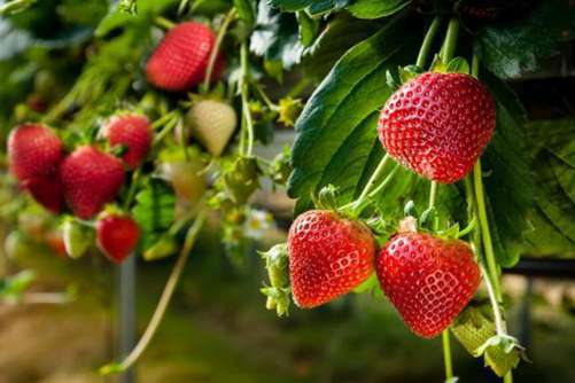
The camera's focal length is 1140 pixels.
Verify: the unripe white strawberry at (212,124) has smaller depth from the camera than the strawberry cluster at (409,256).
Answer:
No
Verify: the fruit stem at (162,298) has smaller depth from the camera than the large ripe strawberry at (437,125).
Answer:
No
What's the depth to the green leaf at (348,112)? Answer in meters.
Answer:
0.426 meters
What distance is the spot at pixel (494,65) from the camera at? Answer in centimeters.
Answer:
42.1 centimeters
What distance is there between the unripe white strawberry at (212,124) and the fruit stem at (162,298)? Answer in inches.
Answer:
7.9 inches
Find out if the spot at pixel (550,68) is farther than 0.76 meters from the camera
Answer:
No
